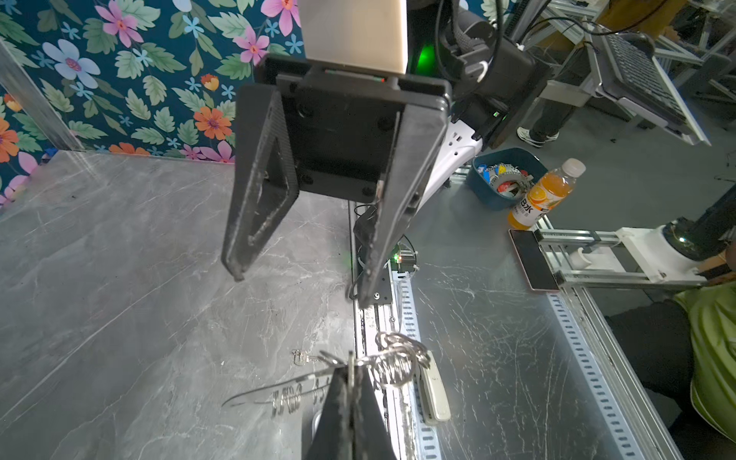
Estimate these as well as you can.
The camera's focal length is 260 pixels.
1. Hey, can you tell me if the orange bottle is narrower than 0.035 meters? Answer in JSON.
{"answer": false}
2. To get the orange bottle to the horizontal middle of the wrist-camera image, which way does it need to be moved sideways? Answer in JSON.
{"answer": "left"}
